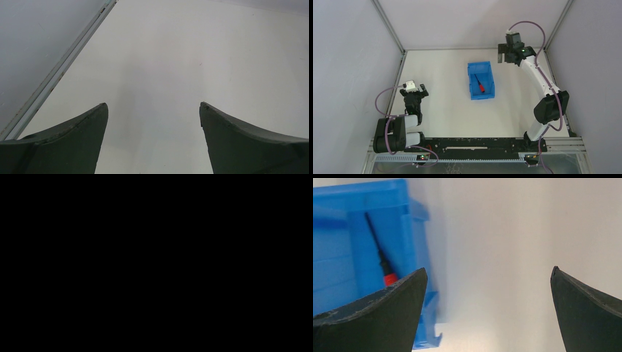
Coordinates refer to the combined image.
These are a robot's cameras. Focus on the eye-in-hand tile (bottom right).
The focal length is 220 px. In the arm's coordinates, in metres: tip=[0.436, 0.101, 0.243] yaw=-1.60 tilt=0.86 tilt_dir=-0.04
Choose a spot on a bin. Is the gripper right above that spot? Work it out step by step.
Bin: pixel (319, 270)
Spot straight below the gripper: (485, 254)
Offset right in the picture ≈ -0.226 m
Offset up in the picture ≈ -0.018 m
Picture right, in the arm's axes = (cos(yaw), sin(yaw)) = (cos(-1.60), sin(-1.60)) = (-0.029, -1.000)
Picture up, in the arm's axes = (-sin(yaw), cos(yaw)) = (1.000, -0.029)
Move = offset right * picture right + offset up * picture up = -0.226 * (-0.029, -1.000) + (-0.018) * (1.000, -0.029) = (-0.011, 0.227) m
Goal = tip + move = (0.436, 0.101) + (-0.011, 0.227) = (0.425, 0.328) m
Length of the move = sqrt((-0.011)^2 + 0.227^2) = 0.227 m
Lined up (within 0.02 m)? 0.227 >= 0.02, so no
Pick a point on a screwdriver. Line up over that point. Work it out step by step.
Screwdriver: pixel (384, 263)
Spot straight below the gripper: (485, 254)
Offset right in the picture ≈ -0.170 m
Offset up in the picture ≈ -0.015 m
Picture right, in the arm's axes = (cos(yaw), sin(yaw)) = (cos(-1.60), sin(-1.60)) = (-0.029, -1.000)
Picture up, in the arm's axes = (-sin(yaw), cos(yaw)) = (1.000, -0.029)
Move = offset right * picture right + offset up * picture up = -0.170 * (-0.029, -1.000) + (-0.015) * (1.000, -0.029) = (-0.010, 0.170) m
Goal = tip + move = (0.436, 0.101) + (-0.010, 0.170) = (0.426, 0.271) m
Length of the move = sqrt((-0.010)^2 + 0.170^2) = 0.170 m
Lined up to begin with (within 0.02 m)? 0.170 >= 0.02, so no
